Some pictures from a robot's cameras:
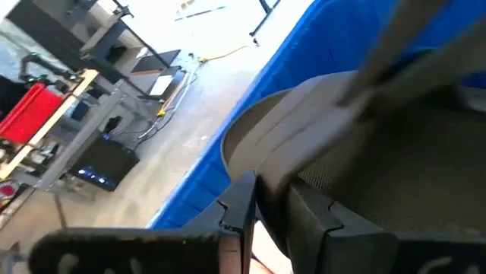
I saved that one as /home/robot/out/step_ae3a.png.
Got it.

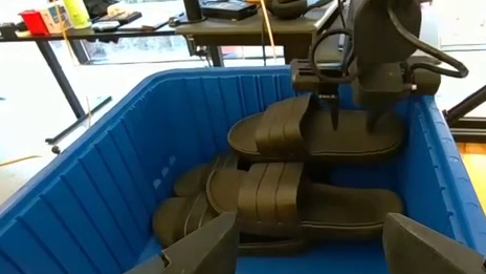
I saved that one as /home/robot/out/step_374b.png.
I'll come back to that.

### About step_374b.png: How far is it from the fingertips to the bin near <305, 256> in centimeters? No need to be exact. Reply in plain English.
Roughly 38 cm.

